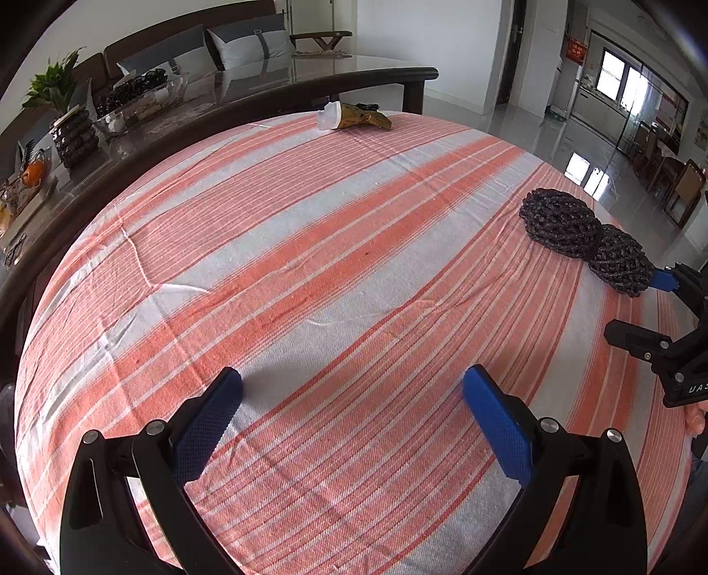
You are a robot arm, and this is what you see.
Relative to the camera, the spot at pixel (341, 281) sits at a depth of 0.142 meters.
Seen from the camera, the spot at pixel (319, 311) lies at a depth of 0.131 meters.
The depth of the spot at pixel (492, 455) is 0.090 meters.
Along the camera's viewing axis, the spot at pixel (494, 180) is 0.212 meters out.
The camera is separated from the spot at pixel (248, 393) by 0.107 meters.
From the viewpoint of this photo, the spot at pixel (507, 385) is 0.108 meters away.
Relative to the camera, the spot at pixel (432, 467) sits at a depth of 0.090 meters.
